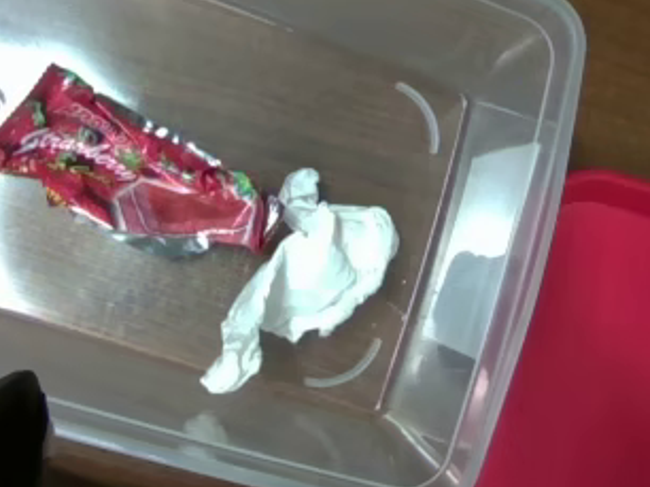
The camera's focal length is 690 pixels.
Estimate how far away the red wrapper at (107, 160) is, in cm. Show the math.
Physical span ~ 11.3 cm
Edges: (13, 111), (263, 243)
Span in pixels = sqrt((263 - 13)**2 + (243 - 111)**2) = 283 px
Depth = focal length * physical span / span in pixels = 690 * 11.3 / 283 = 27.6 cm
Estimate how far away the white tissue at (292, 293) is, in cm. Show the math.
Physical span ~ 4.4 cm
Edges: (254, 277), (349, 318)
Span in pixels = sqrt((349 - 254)**2 + (318 - 277)**2) = 103 px
Depth = focal length * physical span / span in pixels = 690 * 4.4 / 103 = 29.5 cm
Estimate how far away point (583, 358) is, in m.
0.328
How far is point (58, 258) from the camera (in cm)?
29.3
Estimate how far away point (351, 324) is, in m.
0.311
